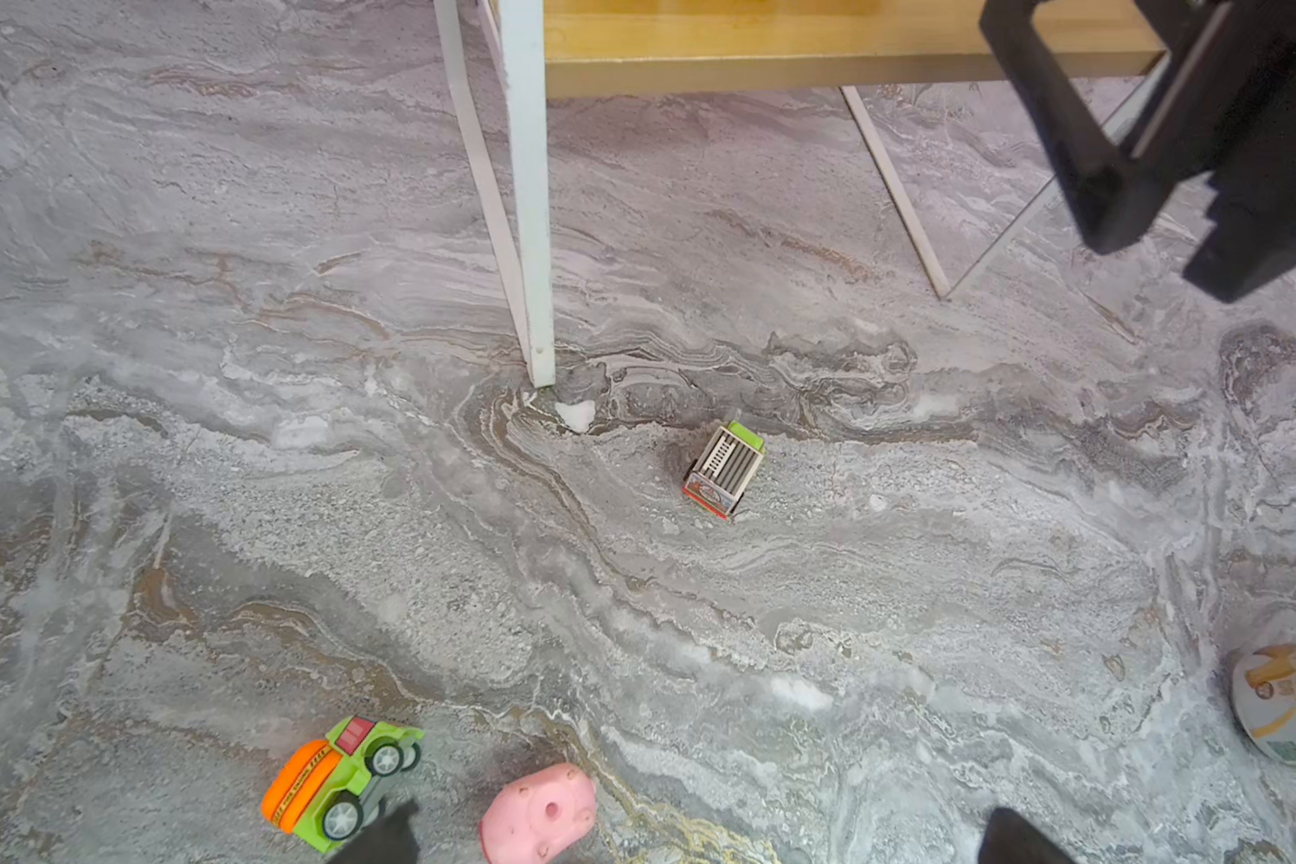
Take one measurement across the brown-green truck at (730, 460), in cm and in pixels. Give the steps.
Real span ≈ 4.4 cm
Edge pixels: (701, 506), (750, 430)
Span in pixels = √((750 − 701)² + (506 − 430)²) = 90 px
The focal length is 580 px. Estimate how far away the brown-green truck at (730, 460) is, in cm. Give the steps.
Distance = focal length × real span ÷ span in pixels = 580 × 4.4 ÷ 90 = 28.4 cm
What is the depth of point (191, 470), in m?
0.262
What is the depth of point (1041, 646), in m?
0.337
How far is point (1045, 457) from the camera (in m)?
0.382
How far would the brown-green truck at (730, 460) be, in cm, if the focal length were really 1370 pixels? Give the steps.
Distance = focal length × real span ÷ span in pixels = 1370 × 4.4 ÷ 90 = 67.0 cm
